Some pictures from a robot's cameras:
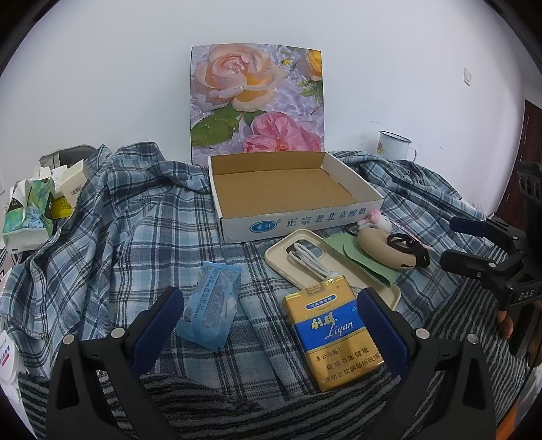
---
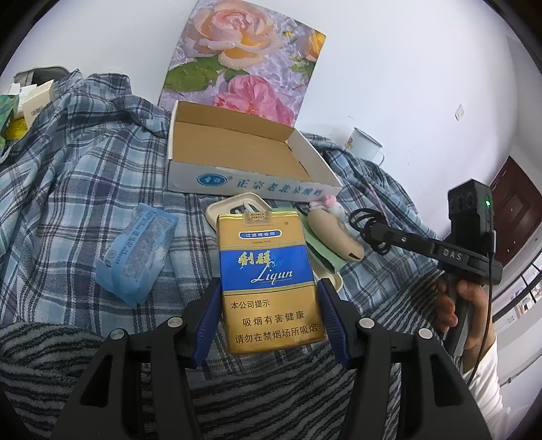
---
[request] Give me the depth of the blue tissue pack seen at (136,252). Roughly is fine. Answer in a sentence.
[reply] That's 11cm.
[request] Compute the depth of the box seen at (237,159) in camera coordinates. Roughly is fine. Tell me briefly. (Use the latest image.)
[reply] Estimated at 29cm.
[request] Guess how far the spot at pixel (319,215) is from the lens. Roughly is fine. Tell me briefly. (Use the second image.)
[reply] Somewhere near 22cm.
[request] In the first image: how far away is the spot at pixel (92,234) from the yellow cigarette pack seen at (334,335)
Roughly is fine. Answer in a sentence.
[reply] My estimate is 28cm.
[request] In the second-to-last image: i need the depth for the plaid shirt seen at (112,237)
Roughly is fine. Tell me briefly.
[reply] Around 21cm.
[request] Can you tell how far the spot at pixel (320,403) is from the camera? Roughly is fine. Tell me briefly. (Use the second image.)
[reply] Roughly 10cm.
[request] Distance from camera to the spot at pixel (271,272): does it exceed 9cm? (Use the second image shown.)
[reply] yes
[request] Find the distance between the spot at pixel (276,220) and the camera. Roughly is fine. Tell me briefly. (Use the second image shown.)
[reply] Roughly 14cm from the viewpoint.
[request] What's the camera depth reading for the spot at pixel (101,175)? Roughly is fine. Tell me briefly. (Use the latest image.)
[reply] Estimated at 16cm.
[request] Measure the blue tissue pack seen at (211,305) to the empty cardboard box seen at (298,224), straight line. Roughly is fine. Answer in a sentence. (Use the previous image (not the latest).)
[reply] It's about 14cm.
